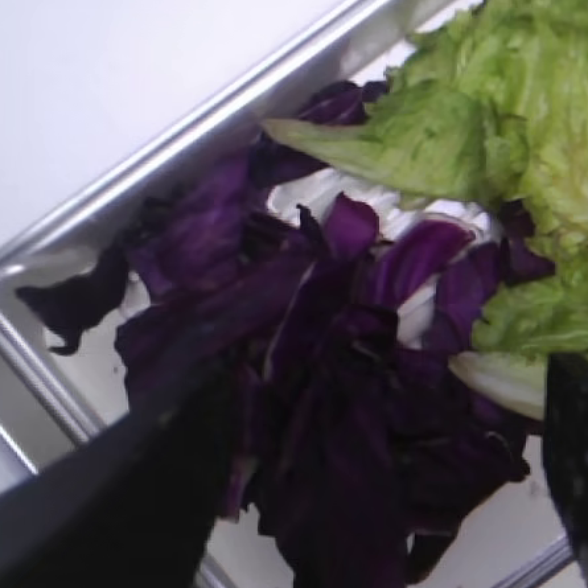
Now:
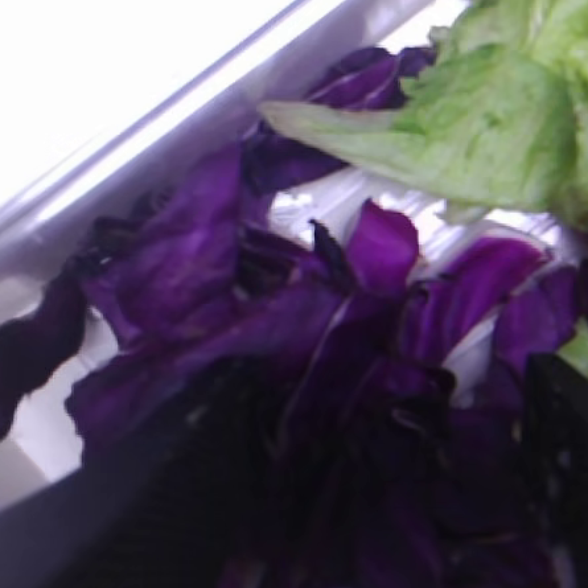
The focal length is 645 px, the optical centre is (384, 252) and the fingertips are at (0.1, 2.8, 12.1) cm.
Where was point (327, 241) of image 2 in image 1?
[309, 219]
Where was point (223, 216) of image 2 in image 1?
[234, 200]
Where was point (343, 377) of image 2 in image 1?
[317, 319]
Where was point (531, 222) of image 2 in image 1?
[463, 211]
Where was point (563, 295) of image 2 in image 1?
[488, 265]
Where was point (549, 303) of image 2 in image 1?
[477, 271]
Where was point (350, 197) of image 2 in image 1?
[328, 190]
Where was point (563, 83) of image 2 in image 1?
[479, 107]
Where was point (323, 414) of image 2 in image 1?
[300, 346]
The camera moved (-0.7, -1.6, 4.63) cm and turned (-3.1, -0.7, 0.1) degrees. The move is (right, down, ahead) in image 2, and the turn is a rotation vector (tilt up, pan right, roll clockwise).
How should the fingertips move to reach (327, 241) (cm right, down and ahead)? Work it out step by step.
Match in image 1: (309, 219)
Lens distortion: small
Corrected for the turn = (309, 219) rotated by (3.1, 0.7, -0.1) degrees = (317, 184)
Parallax in y = 184 - 241 = -57 px
Pixels from centre = 184 - 252 = -68 px
Depth = (focal length · move down - pixels from centre · move ahead) / parallax = (645 · (-1.6) - (-68) · 4.63) / (-57) = (-1032 - (-314.84)) / (-57) = -717.16 / (-57) = 12.6 cm
Right of the camera = (x - centre x) · depth / focal length = (327 - 384) · 12.6 / 645 = -1.1 cm
Down from the camera = (y - centre y) · depth / focal length = (241 - 252) · 12.6 / 645 = -0.2 cm
Offset = (right, down, depth) - fingertips = (-1.1, -0.2, 12.6) - (0.1, 2.8, 12.1) = (-1.2, -3.0, 0.5) cm
Is that point where the fingertips would close? no
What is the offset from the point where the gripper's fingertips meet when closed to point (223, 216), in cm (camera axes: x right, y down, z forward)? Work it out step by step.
Match in image 1: (234, 200)
Lens distortion: small
Corrected for the turn = (234, 200) rotated by (3.1, 0.7, -0.1) degrees = (241, 165)
Parallax in y = 165 - 216 = -51 px
Pixels from centre = 165 - 252 = -87 px
Depth = (focal length · move down - pixels from centre · move ahead) / parallax = (645 · (-1.6) - (-87) · 4.63) / (-51) = (-1032 - (-402.81)) / (-51) = -629.19 / (-51) = 12.3 cm
Right of the camera = (x - centre x) · depth / focal length = (223 - 384) · 12.3 / 645 = -3.1 cm
Down from the camera = (y - centre y) · depth / focal length = (216 - 252) · 12.3 / 645 = -0.7 cm
Offset = (right, down, depth) - fingertips = (-3.1, -0.7, 12.3) - (0.1, 2.8, 12.1) = (-3.2, -3.5, 0.2) cm
Is that point where the fingertips would close? no
